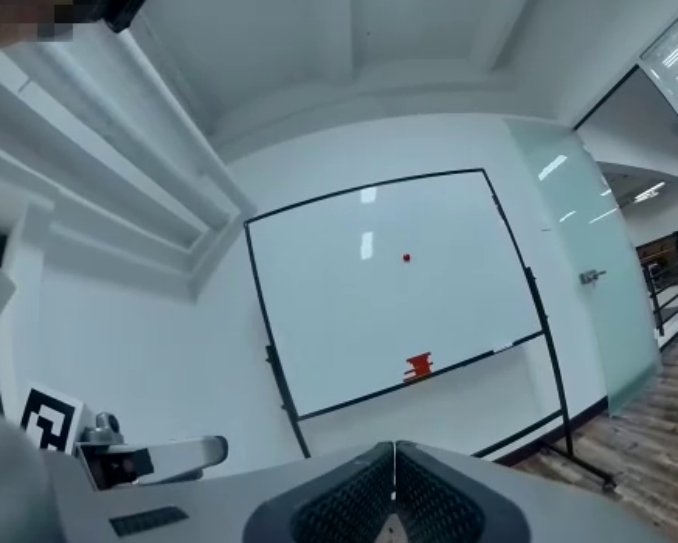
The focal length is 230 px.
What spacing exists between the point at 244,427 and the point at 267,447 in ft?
0.578

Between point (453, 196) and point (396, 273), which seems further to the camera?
point (453, 196)

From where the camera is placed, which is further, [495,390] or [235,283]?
[235,283]

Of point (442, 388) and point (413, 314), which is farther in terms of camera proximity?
point (442, 388)

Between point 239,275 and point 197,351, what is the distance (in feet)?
1.706

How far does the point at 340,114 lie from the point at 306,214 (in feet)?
4.253

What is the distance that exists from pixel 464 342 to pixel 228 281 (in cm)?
133.3

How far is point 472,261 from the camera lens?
0.935 metres

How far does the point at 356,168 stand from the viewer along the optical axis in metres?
1.508

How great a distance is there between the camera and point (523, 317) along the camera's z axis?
2.721ft

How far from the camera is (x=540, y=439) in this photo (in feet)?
2.738

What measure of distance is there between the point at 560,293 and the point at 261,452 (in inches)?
83.33

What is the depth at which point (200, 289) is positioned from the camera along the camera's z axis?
1442 millimetres

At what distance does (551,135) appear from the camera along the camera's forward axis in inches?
55.04

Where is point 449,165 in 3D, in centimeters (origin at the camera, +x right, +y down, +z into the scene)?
(69.1, -74.3, 144.0)

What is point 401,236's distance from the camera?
1004 millimetres

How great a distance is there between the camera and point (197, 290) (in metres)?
1.443

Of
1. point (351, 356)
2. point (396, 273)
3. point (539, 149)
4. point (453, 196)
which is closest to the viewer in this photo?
point (351, 356)

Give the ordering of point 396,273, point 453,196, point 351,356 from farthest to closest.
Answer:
1. point 453,196
2. point 396,273
3. point 351,356

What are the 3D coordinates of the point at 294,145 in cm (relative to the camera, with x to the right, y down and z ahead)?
(-33.5, -88.2, 164.5)

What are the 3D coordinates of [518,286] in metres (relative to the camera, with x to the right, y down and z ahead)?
(0.812, 0.034, 0.875)

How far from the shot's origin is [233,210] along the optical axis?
1564 mm

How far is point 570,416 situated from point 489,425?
650 millimetres
